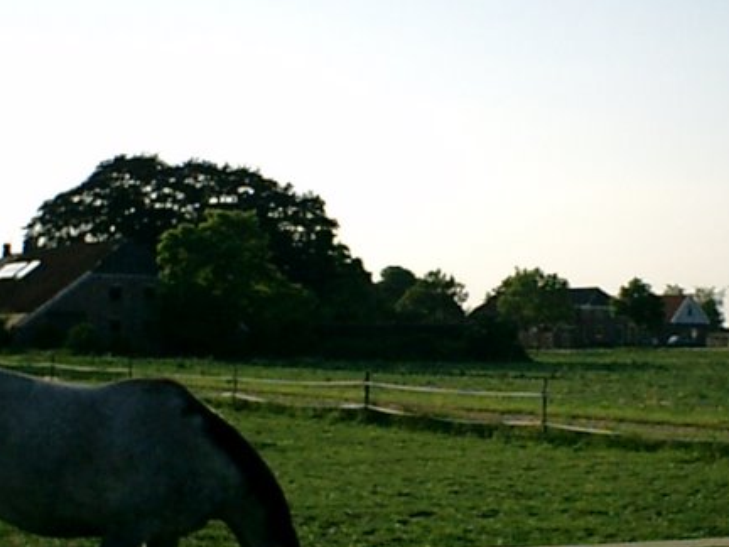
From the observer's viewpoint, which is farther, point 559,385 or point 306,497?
point 559,385

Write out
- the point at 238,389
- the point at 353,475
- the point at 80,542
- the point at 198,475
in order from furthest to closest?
1. the point at 238,389
2. the point at 353,475
3. the point at 80,542
4. the point at 198,475

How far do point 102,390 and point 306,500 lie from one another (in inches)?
319

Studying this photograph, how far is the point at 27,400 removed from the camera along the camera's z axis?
26.9ft

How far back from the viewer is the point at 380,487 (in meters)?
17.3

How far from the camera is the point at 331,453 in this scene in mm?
21570

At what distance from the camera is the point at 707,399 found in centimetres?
3842

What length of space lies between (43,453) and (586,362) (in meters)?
61.8

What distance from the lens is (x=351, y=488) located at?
56.1ft

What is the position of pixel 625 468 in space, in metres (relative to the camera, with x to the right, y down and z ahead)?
(3.81, 2.86, 19.22)

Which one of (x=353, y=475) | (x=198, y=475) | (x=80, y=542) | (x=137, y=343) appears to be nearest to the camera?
(x=198, y=475)

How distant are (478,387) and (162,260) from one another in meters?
26.3

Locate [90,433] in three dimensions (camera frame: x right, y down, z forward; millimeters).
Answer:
(-1588, 934, 7922)

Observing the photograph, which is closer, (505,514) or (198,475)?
(198,475)

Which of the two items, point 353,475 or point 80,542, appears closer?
point 80,542

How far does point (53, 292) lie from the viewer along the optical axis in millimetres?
69517

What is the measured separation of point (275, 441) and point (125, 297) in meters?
48.2

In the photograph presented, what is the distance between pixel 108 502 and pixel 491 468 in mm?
12192

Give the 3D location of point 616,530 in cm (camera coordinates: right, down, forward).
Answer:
(260, 266, 1352)

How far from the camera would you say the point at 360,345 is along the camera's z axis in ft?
213

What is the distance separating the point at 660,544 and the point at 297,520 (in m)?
7.89

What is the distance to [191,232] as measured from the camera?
62930mm

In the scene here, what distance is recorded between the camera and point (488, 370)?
56.2 metres
